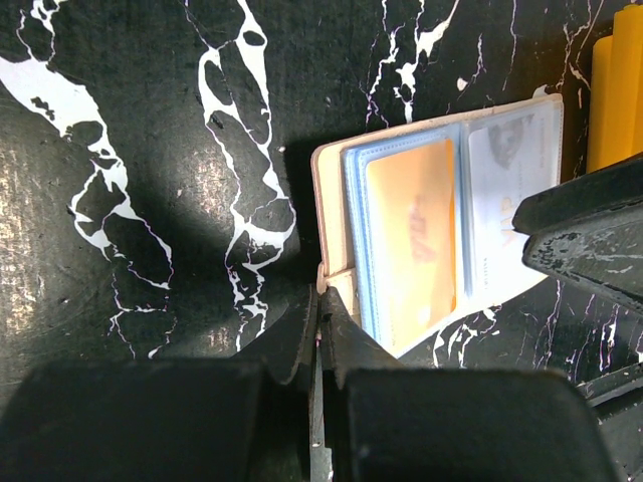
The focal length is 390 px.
distance camera to the orange card at (412, 234)	16 centimeters
more distant of the silvery-white credit card at (507, 192) / pixel (626, 275)	the silvery-white credit card at (507, 192)
estimated depth of pixel (496, 66)	18 centimeters
which farther pixel (600, 158) or pixel (91, 147)	pixel (600, 158)
pixel (399, 69) or pixel (1, 216) in front	pixel (1, 216)
